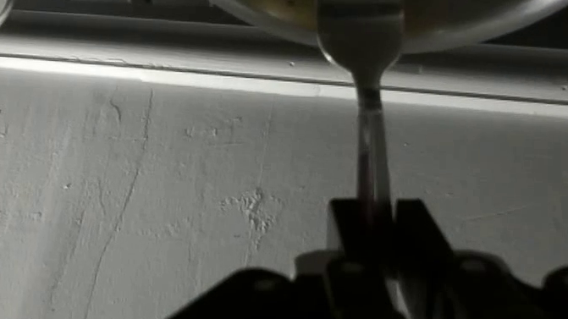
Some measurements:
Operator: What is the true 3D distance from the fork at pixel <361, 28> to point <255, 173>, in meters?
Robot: 0.265 m
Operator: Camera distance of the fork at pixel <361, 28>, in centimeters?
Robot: 17.9 cm
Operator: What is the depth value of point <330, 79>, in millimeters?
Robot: 458 mm
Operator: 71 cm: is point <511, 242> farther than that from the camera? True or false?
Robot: false
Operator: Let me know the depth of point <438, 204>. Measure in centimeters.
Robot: 41.9 cm
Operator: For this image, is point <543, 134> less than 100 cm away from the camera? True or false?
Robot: true
